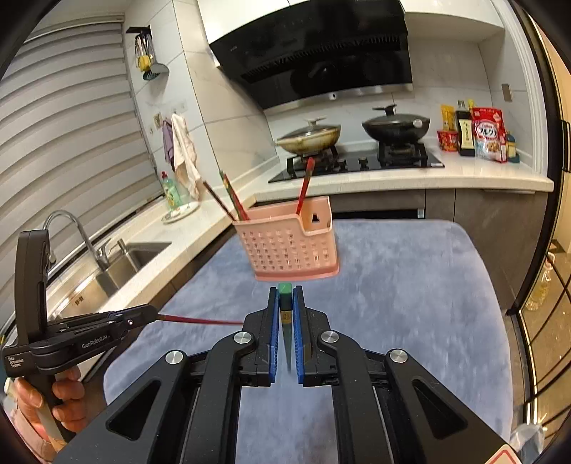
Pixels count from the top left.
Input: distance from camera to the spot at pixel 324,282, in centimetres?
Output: About 42.7 centimetres from the camera.
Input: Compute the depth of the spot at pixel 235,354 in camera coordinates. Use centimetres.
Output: It's 6.7 centimetres away.
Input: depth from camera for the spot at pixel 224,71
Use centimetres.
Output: That's 85.5 centimetres.
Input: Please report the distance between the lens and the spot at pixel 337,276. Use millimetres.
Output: About 432 millimetres from the camera.
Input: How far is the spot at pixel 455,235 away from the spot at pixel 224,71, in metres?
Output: Roughly 1.197 metres in a straight line.
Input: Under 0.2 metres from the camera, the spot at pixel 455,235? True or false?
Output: false
